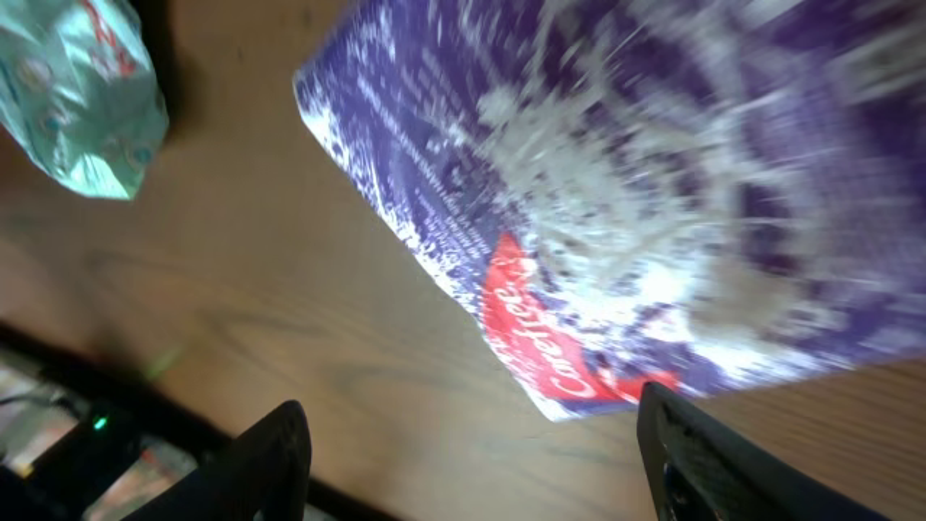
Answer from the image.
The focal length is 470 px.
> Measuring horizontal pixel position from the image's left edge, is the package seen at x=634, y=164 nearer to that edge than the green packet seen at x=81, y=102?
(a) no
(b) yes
a
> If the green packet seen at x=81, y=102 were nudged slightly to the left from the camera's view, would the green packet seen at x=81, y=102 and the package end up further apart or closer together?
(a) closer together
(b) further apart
b
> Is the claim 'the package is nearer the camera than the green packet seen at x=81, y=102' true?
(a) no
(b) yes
b
